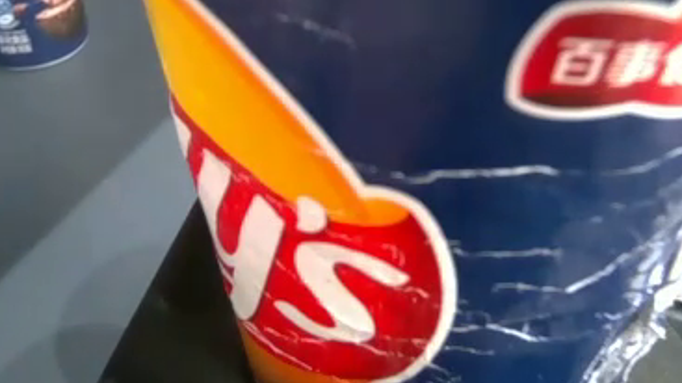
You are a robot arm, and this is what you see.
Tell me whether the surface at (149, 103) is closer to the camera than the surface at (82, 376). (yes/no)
No

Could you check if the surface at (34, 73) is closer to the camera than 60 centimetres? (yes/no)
Yes

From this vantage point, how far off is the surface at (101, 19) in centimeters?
About 38.1 centimetres

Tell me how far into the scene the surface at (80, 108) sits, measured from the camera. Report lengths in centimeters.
About 32.5 centimetres

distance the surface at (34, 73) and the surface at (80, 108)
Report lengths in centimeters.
About 4.2 centimetres

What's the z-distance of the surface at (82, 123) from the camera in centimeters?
About 31.9 centimetres

